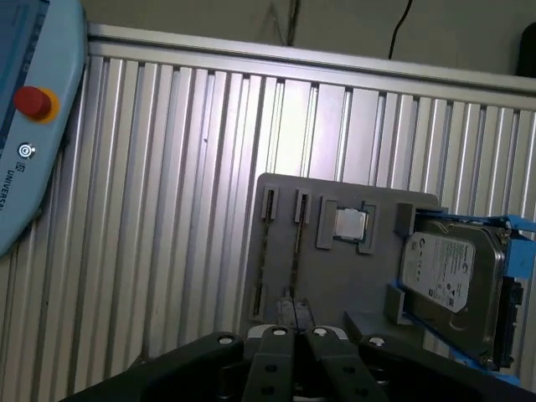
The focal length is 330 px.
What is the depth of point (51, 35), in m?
0.340
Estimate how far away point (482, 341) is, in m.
0.234
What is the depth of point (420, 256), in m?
0.329
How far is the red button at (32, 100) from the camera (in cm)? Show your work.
Real size ≈ 2.8 cm
Endpoints: (25, 114), (39, 89)
Size in pixels = sqrt((39 - 25)^2 + (114 - 89)^2) = 29 px
Distance = focal length * real size / size in pixels = 330 * 2.8 / 29 = 31.9 cm
